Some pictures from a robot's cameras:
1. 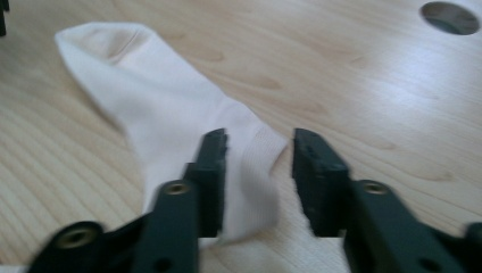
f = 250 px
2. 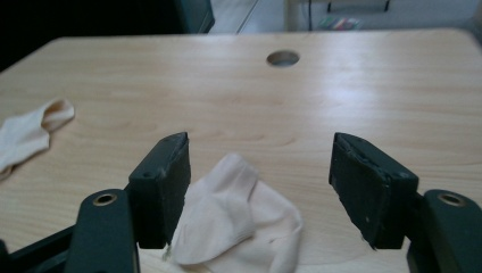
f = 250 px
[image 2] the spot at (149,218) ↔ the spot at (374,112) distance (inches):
10.5
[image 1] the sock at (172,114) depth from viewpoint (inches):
5.7
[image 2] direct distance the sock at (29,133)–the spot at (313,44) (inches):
16.2
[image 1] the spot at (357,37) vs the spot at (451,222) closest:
spot at (451,222)
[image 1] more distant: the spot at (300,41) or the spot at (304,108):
spot at (300,41)
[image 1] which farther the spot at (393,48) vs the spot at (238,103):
spot at (393,48)
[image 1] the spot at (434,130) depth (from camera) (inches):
6.2
